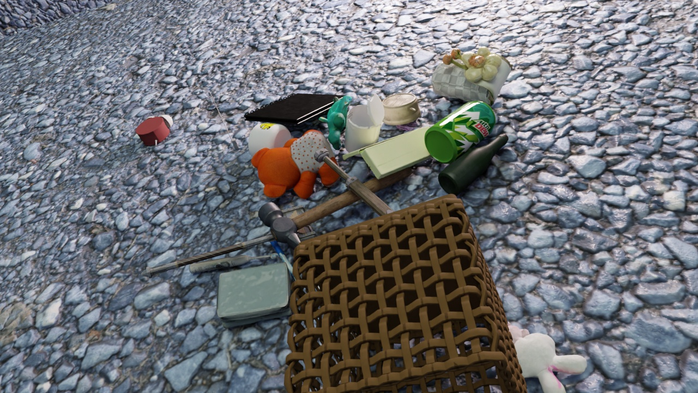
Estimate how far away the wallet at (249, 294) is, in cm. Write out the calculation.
Edge pixels: (217, 294), (289, 294)
Physical size ~ 12.9 cm
Apparent size = 289 - 217 = 72 px
Focal length ~ 500 px
Distance from the camera = focal length * physical size / apparent size = 500 * 12.9 / 72 = 89.6 cm
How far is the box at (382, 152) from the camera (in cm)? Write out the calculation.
Edge pixels: (344, 158), (428, 128)
Physical size ~ 18.8 cm
Apparent size = sqrt((428 - 344)**2 + (158 - 128)**2) = 89 px
Distance from the camera = focal length * physical size / apparent size = 500 * 18.8 / 89 = 105.6 cm
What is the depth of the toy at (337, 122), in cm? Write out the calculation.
Edge pixels: (347, 95), (335, 149)
Physical size ~ 12.8 cm
Apparent size = sqrt((347 - 335)**2 + (149 - 95)**2) = 55 px
Distance from the camera = focal length * physical size / apparent size = 500 * 12.8 / 55 = 116.4 cm
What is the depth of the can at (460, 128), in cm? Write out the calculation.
Edge pixels: (428, 152), (492, 109)
Physical size ~ 15.9 cm
Apparent size = sqrt((492 - 428)**2 + (152 - 109)**2) = 77 px
Distance from the camera = focal length * physical size / apparent size = 500 * 15.9 / 77 = 103.2 cm
